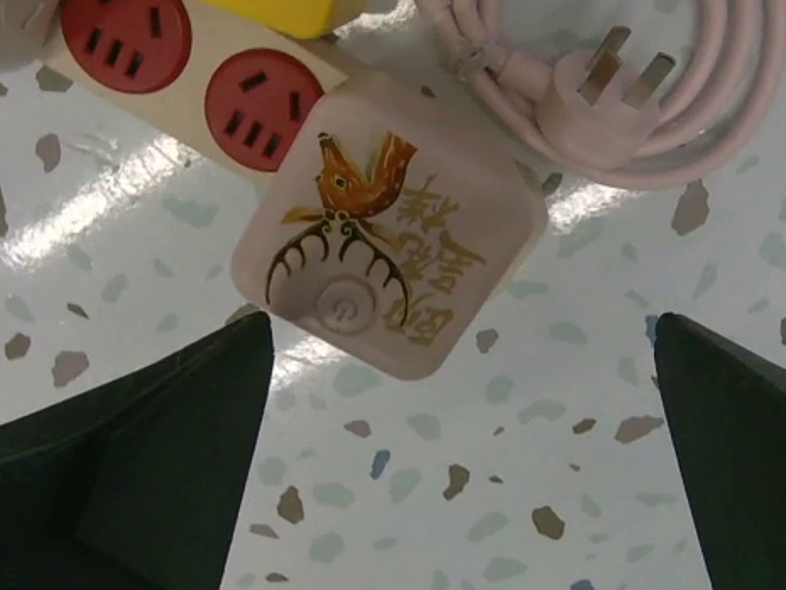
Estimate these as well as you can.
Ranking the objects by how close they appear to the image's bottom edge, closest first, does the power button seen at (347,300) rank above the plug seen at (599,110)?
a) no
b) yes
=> b) yes
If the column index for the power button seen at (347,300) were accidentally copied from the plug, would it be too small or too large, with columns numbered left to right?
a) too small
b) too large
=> b) too large
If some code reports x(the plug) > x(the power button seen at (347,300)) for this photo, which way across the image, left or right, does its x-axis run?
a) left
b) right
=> b) right
